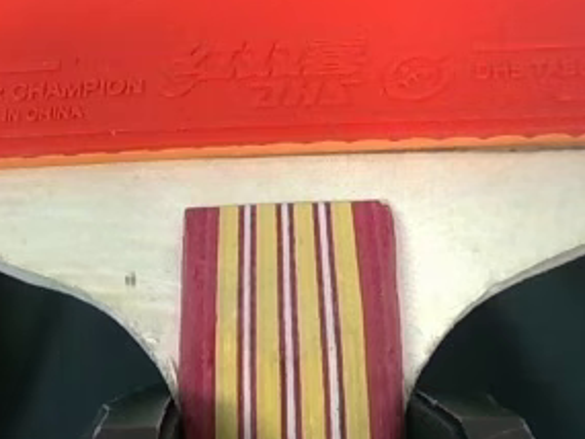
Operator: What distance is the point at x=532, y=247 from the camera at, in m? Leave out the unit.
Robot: 0.102
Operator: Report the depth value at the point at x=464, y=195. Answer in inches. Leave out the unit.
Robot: 4.0
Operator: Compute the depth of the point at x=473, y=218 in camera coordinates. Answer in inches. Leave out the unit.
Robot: 4.0
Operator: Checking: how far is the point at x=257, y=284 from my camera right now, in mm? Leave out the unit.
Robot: 91
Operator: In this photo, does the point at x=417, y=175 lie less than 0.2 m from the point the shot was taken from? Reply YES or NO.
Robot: YES.
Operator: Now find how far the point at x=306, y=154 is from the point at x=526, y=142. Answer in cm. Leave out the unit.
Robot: 2.7
